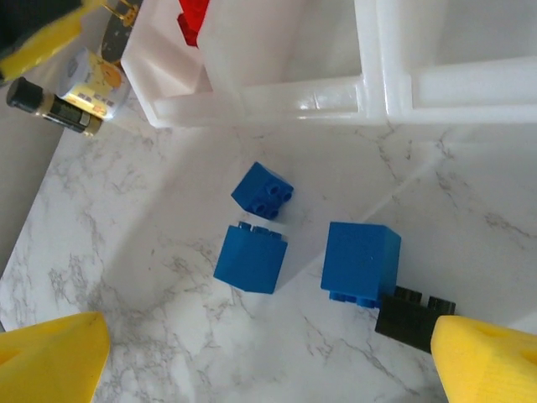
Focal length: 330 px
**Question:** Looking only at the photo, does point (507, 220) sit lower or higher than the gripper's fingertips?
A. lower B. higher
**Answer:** B

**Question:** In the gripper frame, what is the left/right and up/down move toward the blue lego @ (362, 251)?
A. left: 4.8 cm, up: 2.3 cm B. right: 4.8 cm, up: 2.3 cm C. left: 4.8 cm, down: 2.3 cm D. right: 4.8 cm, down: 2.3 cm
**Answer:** D

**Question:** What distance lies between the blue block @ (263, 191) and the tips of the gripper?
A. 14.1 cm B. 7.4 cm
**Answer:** A

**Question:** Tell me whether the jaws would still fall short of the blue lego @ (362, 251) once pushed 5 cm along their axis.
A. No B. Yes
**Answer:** B

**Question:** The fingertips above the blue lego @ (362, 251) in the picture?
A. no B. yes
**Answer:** A

